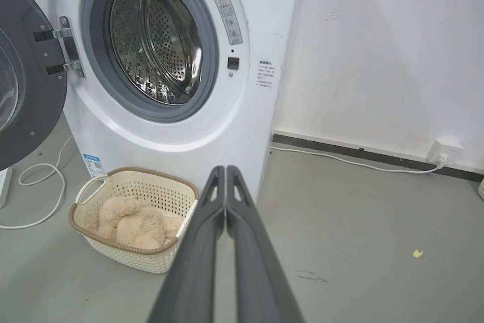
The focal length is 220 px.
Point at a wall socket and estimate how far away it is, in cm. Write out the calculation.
Pixel: (445, 147)
Endpoints: (429, 149), (461, 155)
Span in pixels = √((461 - 429)² + (155 - 149)²) = 33 px
Real span ≈ 12.0 cm
Distance from the camera = focal length × real span / span in pixels = 220 × 12.0 / 33 = 80.0 cm
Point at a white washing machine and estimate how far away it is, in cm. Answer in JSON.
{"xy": [41, 41], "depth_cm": 47.1}
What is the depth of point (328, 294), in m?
0.548
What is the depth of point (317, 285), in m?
0.563
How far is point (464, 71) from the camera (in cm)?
71.5
